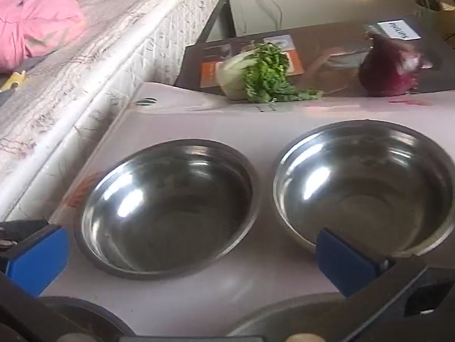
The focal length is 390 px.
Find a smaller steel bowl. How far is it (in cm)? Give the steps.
Location: (177, 204)
Edges: (75, 233), (257, 187)
Span in the image = sqrt((257 - 75)**2 + (233 - 187)**2) = 188 px
Real span ~ 17.7 cm
Depth = focal length * real span / span in the image = 390 * 17.7 / 188 = 36.7 cm
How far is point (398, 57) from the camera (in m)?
0.517
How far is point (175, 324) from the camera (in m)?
0.299
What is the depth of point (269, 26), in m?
1.907
